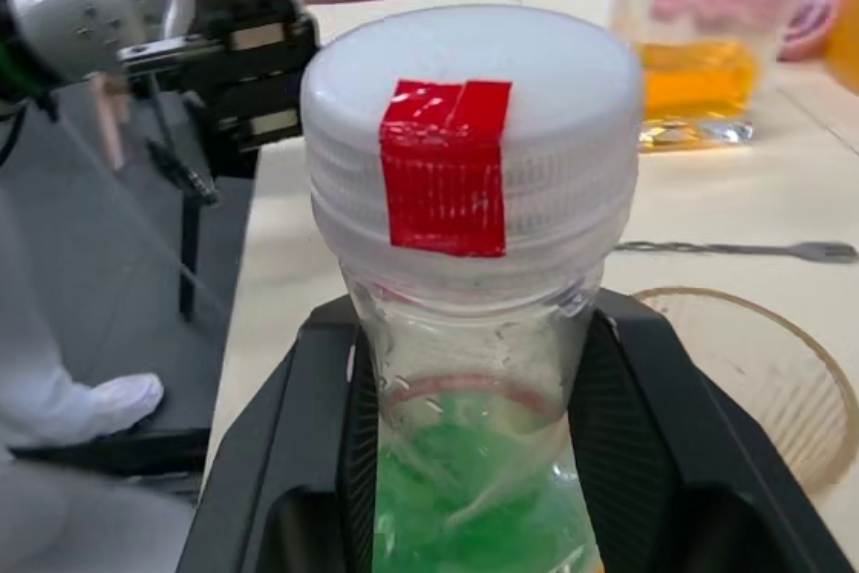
[request] How wide do my fingers need to spread to hold the white cap at pixel (570,149)? I need it in cm. Reply in plain English.
[reply] The physical width of the white cap at pixel (570,149) comes out to 3.5 centimeters.
